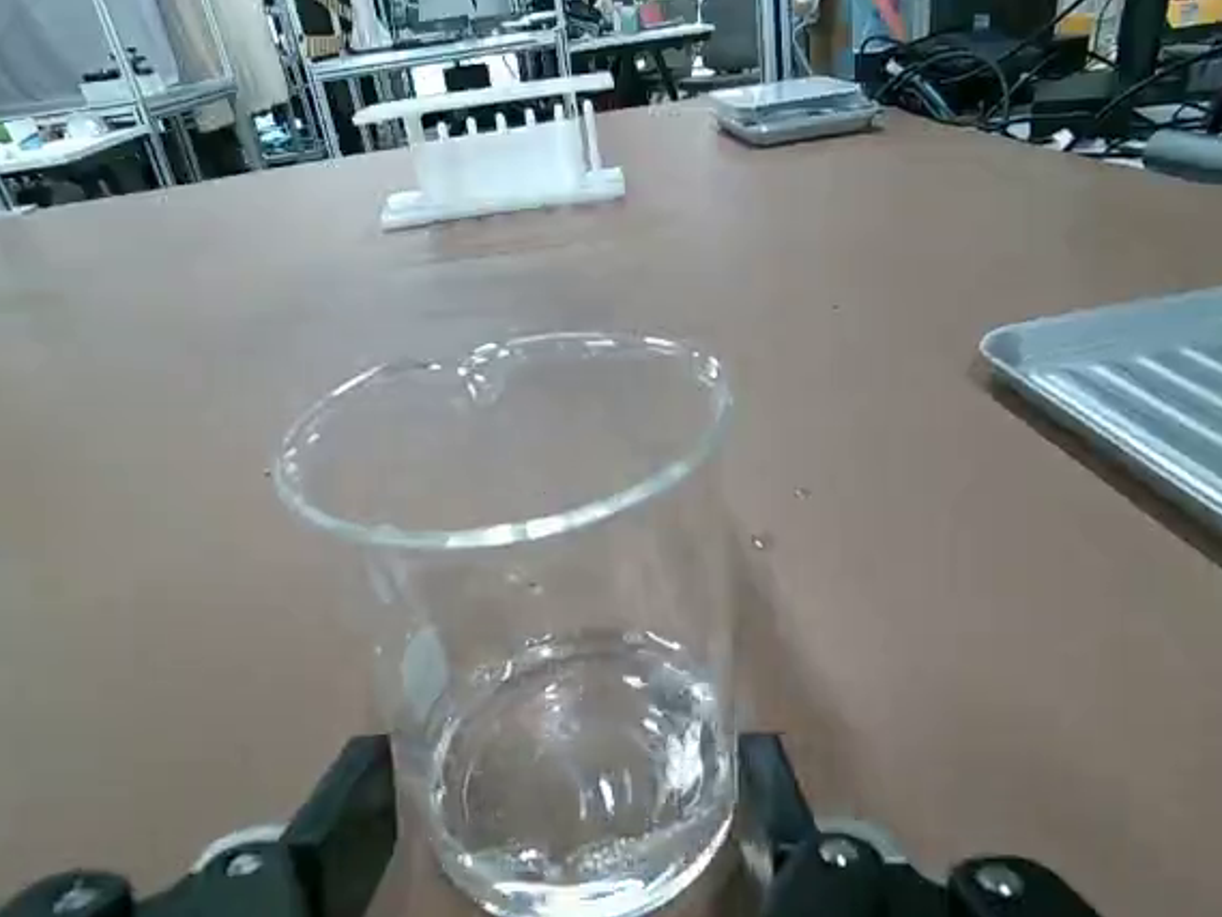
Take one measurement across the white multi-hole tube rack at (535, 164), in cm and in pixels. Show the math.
Actual size ≈ 10.1 cm
Opposite edges: (480, 90), (497, 211)
Size in pixels = sqrt((497 - 480)^2 + (211 - 90)^2) = 122 px
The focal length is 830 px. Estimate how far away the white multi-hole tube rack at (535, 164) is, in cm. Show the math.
Depth = focal length * actual size / size in pixels = 830 * 10.1 / 122 = 68.7 cm
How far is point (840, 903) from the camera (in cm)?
9.3
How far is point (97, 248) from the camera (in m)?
0.865
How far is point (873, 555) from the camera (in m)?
0.251
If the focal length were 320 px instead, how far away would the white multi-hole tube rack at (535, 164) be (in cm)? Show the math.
Depth = focal length * actual size / size in pixels = 320 * 10.1 / 122 = 26.5 cm
